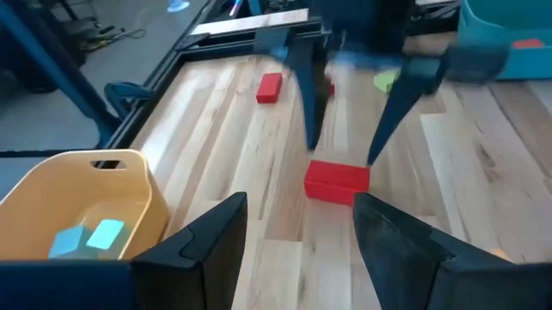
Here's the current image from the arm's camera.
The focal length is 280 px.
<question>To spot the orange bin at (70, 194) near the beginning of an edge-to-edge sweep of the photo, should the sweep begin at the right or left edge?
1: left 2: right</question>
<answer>1: left</answer>
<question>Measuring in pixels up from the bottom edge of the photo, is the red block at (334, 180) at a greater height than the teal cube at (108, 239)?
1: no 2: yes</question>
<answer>2: yes</answer>
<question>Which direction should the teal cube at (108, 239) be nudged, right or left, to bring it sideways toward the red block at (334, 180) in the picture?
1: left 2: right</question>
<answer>2: right</answer>
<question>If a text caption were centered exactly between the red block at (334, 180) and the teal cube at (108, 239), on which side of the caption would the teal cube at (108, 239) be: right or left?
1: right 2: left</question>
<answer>2: left</answer>
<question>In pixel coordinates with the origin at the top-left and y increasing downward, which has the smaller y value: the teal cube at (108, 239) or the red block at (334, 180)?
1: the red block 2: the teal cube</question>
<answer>1: the red block</answer>
